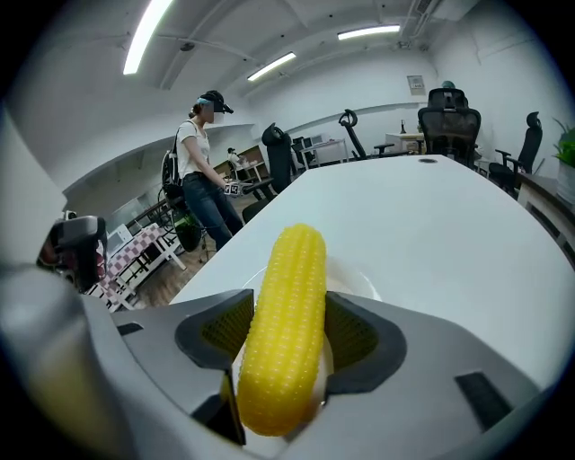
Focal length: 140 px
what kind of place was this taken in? a bright office or workshop room
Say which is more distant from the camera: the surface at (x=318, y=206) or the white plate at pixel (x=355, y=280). The surface at (x=318, y=206)
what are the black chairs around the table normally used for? sitting on
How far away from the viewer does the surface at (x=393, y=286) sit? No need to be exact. 101 millimeters
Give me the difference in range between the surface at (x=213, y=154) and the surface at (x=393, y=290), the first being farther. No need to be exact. 3917 millimeters
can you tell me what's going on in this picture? a gripper is holding a yellow corn cob over a white plate on a long white table, with a person in a cap standing off to the left in an office-like room.
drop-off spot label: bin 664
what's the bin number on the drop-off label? the drop-off label says bin 664.
